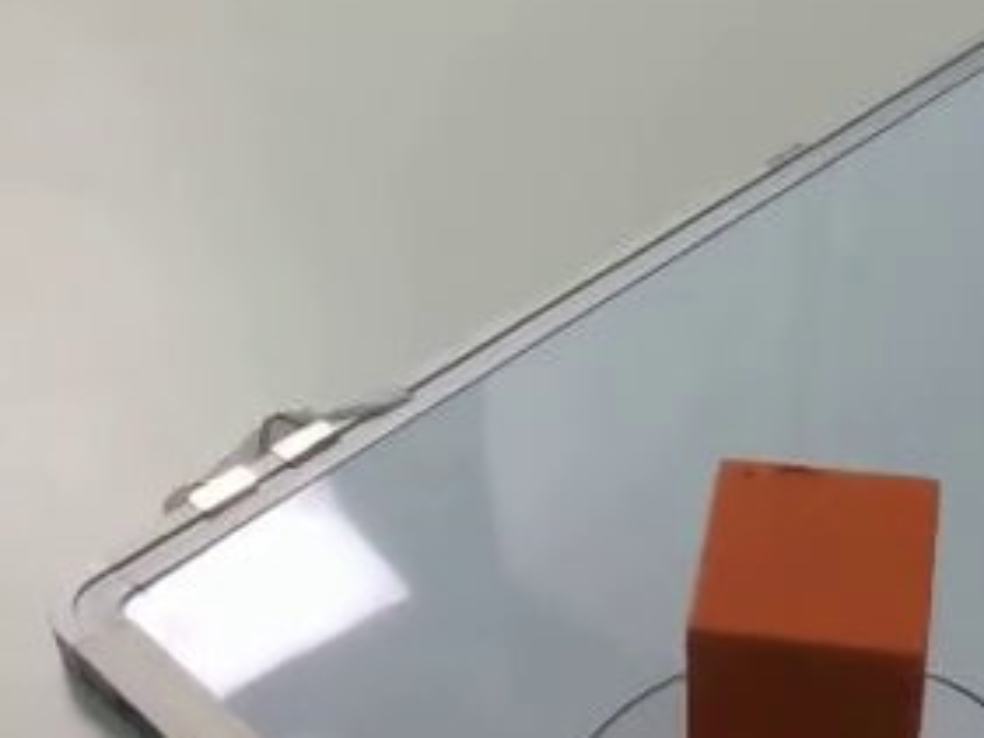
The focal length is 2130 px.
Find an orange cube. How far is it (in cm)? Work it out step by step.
Location: (814, 589)
Edge pixels: (692, 622), (925, 644)
Size in pixels = sqrt((925 - 692)^2 + (644 - 622)^2) = 234 px
Physical size ≈ 4.7 cm
Depth = focal length * physical size / size in pixels = 2130 * 4.7 / 234 = 42.8 cm
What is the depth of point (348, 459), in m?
0.617
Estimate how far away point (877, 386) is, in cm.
63.6
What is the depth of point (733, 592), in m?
0.434
